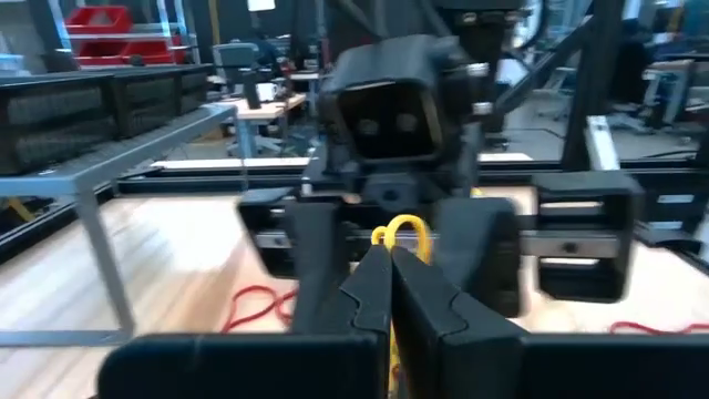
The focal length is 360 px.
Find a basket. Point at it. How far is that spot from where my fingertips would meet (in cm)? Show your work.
Where the fingertips would meet: at (390, 266), depth ~ 11.0 cm
Basket: at (58, 121), depth ~ 24.3 cm
Forward = object depth - fingertip depth = 24.3 - 11.0 = 13.3 cm
Right of the fingertips ~ -21.4 cm
Down from the fingertips ~ -7.5 cm
Total distance = sqrt(forward**2 + right**2 + down**2) = sqrt(13.3**2 + (-21.4)**2 + (-7.5)**2) = 26.3 cm
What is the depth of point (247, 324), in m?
0.292
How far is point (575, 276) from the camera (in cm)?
15.5
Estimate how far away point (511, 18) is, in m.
0.191
